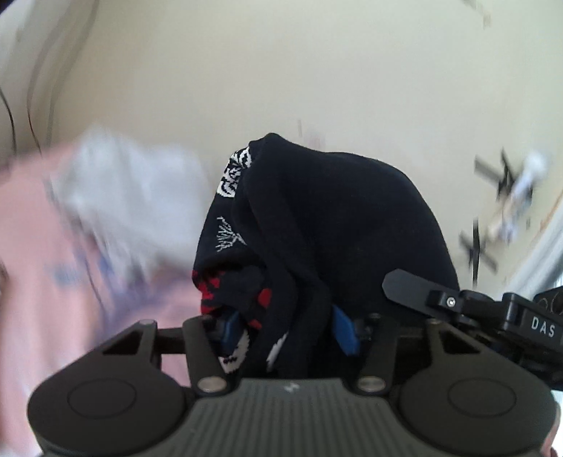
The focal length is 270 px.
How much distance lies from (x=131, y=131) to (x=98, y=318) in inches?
14.40

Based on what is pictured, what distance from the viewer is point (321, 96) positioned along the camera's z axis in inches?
16.62

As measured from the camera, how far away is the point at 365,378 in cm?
5.9

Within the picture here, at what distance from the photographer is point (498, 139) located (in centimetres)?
44.8

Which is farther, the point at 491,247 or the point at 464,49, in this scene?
the point at 491,247

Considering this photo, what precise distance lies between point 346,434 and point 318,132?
461 mm

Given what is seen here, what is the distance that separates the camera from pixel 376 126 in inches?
17.55

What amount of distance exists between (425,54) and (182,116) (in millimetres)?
468

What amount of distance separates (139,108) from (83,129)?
136 mm

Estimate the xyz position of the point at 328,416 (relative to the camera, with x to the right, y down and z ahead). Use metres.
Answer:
(0.010, 0.040, 0.046)

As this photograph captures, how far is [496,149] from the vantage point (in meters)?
0.459

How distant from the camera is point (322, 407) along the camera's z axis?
0.049 meters

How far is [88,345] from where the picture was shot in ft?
0.529

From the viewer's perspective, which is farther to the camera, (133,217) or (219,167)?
(219,167)

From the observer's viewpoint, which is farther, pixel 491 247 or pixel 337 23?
pixel 491 247

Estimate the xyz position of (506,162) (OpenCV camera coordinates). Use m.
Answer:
(0.541, -0.169, 0.471)

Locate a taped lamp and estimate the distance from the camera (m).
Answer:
(520, 184), 0.455 m

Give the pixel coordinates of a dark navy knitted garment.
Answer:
[339, 228]

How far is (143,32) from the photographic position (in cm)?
34.2
